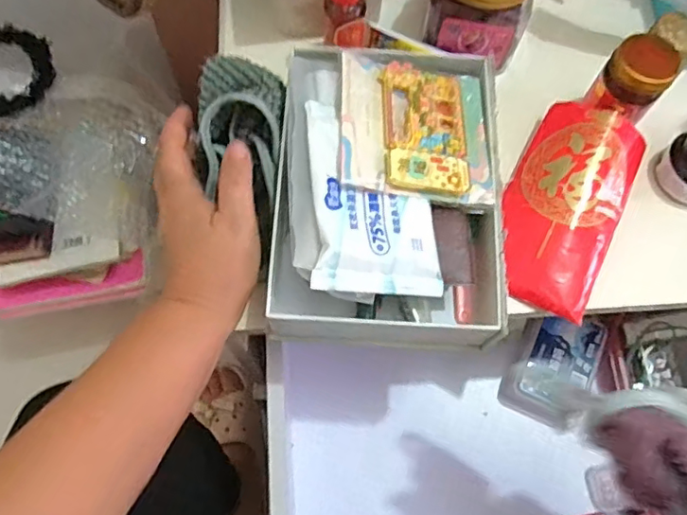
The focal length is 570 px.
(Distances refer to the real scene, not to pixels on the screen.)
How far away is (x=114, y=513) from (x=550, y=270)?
11.67 inches

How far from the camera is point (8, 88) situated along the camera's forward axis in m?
0.541

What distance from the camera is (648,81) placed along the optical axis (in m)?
0.374

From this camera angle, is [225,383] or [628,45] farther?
[225,383]

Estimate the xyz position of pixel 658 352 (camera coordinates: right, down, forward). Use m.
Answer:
(0.272, 0.082, 0.486)

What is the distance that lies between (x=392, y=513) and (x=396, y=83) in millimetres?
345

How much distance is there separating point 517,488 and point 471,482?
0.127 ft

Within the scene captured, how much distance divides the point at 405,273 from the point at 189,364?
132mm

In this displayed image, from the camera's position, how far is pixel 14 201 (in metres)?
0.537

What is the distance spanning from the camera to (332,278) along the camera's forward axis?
0.322 m

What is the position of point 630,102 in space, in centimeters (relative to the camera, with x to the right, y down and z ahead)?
(20.0, -10.7, 39.2)

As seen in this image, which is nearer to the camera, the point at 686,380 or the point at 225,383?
the point at 686,380

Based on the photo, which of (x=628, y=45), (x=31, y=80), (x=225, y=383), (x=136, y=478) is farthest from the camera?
(x=225, y=383)

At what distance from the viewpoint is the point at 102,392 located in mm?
281

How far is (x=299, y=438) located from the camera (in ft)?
1.611

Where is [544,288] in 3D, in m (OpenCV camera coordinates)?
(0.133, 0.020, 0.374)

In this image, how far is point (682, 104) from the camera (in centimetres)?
44.3

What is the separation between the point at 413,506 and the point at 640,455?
0.828 ft

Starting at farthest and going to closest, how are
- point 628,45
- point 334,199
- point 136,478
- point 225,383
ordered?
point 225,383, point 628,45, point 334,199, point 136,478

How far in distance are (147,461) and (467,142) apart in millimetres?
269

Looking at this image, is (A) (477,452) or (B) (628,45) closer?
(B) (628,45)

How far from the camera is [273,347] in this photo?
1.384 feet

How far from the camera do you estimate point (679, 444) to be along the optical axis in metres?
0.269
